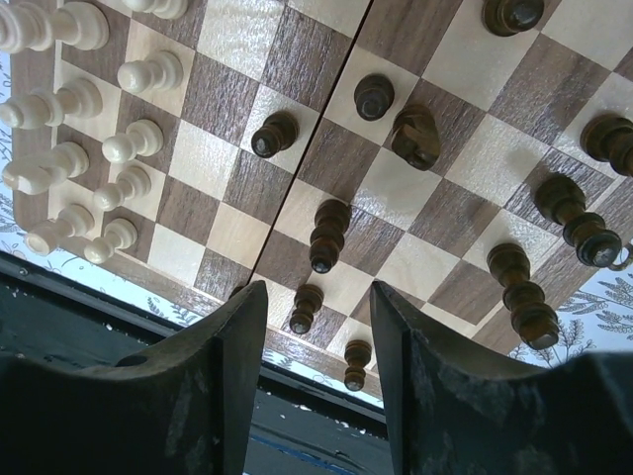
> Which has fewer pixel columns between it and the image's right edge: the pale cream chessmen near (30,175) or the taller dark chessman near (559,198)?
the taller dark chessman
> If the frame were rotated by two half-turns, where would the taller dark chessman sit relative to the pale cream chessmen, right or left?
right
